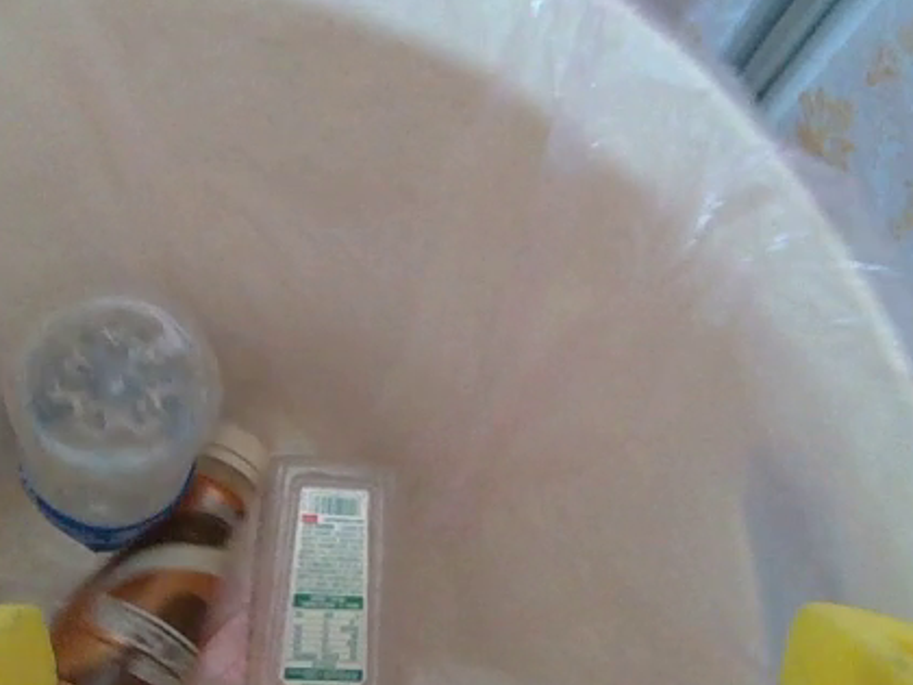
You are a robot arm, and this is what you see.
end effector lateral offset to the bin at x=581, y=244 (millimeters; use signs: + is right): 32
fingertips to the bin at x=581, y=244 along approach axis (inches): 3.4
